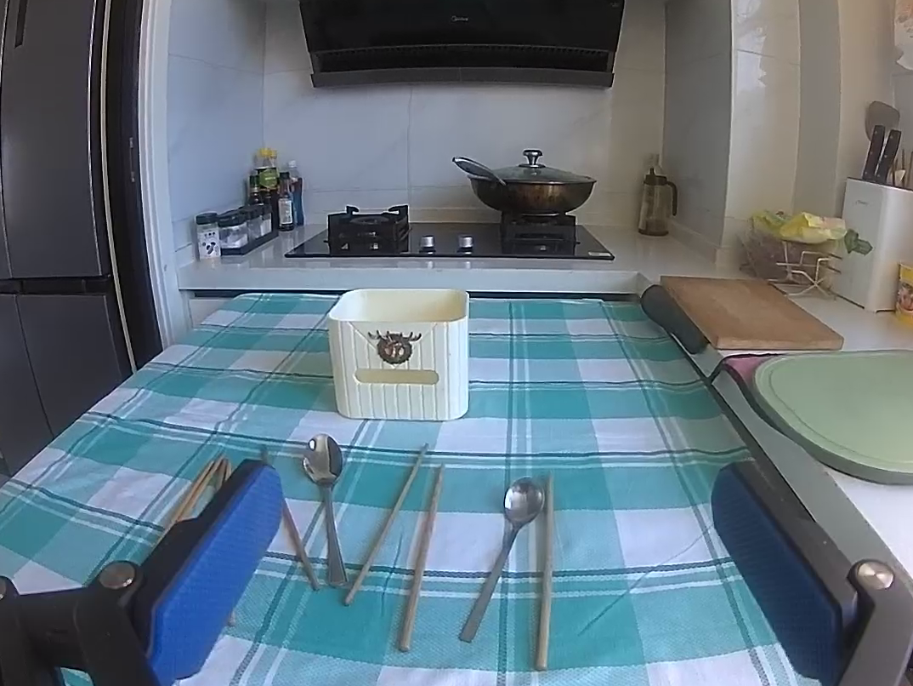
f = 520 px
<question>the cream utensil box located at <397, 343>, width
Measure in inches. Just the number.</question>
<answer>6.2</answer>
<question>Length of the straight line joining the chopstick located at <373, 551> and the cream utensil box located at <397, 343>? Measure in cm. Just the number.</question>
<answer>24.2</answer>
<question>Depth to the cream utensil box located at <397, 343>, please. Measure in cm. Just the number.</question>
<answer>57.3</answer>
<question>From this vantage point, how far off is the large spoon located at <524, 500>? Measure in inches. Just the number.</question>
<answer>17.6</answer>
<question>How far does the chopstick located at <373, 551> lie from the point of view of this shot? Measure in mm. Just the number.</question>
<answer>393</answer>
